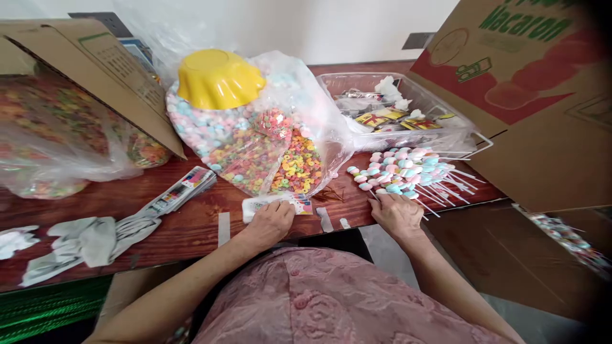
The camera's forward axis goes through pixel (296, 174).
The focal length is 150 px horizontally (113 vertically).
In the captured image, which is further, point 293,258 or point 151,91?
point 151,91

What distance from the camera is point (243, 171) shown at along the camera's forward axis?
0.403 meters

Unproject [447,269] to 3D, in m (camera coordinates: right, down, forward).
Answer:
(0.254, 0.213, 0.253)

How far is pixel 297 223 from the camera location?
351 mm

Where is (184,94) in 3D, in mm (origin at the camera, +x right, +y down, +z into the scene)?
(-311, -289, 415)

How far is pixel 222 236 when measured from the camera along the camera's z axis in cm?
33.1

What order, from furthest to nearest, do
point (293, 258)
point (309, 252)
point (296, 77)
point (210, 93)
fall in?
point (296, 77) → point (210, 93) → point (309, 252) → point (293, 258)

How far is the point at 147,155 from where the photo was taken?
0.391 meters

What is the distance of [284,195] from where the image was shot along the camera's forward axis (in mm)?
383

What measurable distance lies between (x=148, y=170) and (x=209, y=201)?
9.64 inches

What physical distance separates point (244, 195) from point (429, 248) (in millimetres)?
409

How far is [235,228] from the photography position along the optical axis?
0.342 m

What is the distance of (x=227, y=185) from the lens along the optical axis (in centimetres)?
40.4

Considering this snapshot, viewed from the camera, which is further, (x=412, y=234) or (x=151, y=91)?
(x=151, y=91)

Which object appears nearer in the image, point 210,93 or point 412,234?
point 412,234

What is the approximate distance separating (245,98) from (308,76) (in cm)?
22.4

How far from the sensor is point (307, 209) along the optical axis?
349 millimetres

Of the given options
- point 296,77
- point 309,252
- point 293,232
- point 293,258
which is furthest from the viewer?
point 296,77

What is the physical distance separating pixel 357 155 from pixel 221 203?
43.2 centimetres

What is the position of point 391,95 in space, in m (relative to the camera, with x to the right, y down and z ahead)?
(0.361, -0.399, 0.577)

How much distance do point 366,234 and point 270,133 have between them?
37.40 inches

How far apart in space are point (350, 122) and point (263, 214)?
46.9cm

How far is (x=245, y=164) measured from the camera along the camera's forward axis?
1.344ft
